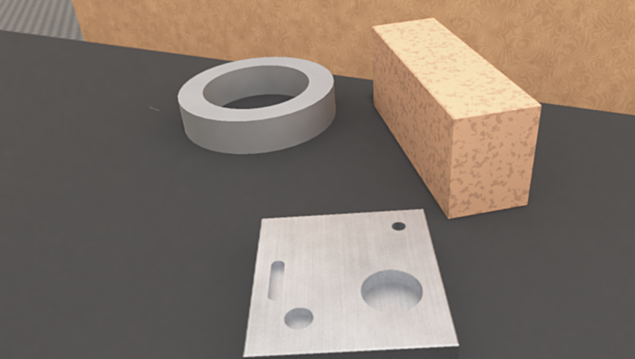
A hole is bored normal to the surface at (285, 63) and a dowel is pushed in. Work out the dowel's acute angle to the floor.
around 88 deg
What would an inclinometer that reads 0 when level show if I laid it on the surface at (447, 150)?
around 90 deg
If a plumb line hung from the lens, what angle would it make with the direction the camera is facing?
around 57 deg
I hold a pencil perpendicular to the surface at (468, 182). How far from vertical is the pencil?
around 90 deg
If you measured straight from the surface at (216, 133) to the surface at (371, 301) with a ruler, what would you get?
around 0.18 metres
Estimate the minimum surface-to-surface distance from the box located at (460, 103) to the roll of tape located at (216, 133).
around 0.03 metres
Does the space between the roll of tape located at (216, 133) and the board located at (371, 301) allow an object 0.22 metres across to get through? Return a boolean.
false
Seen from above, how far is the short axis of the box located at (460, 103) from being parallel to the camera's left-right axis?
around 8 deg
